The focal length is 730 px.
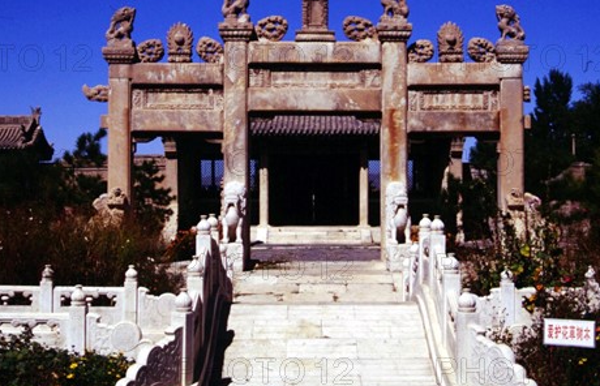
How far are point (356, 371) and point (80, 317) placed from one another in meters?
3.24

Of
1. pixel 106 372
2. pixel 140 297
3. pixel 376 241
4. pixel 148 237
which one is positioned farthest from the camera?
pixel 376 241

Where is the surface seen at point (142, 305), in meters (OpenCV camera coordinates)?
(-1.95, 1.40, 9.07)

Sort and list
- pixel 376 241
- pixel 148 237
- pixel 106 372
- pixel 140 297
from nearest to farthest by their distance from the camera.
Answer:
pixel 106 372 < pixel 140 297 < pixel 148 237 < pixel 376 241

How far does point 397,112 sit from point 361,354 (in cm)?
603

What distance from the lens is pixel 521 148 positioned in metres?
13.8

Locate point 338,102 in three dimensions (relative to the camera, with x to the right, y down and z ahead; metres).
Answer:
(0.73, -1.71, 13.76)

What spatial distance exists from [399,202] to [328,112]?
2.30 metres

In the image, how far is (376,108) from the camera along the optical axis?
1379 cm

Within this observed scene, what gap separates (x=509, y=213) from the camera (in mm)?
13277

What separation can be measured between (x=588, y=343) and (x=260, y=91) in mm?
8571

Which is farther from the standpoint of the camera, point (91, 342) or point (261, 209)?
point (261, 209)

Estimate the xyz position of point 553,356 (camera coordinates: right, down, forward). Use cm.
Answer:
(267, 172, 767)

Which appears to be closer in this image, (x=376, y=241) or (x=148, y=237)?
(x=148, y=237)

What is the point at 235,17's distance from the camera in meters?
13.8

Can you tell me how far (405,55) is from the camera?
13786 mm

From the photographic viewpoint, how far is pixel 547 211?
11.4 metres

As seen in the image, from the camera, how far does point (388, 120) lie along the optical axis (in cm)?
1371

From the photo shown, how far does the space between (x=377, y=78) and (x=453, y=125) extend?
170 centimetres

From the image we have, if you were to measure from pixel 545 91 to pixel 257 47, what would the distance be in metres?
38.8

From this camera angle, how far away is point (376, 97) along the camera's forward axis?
1380 centimetres

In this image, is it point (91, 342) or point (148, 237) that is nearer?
point (91, 342)

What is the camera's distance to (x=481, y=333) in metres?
7.36
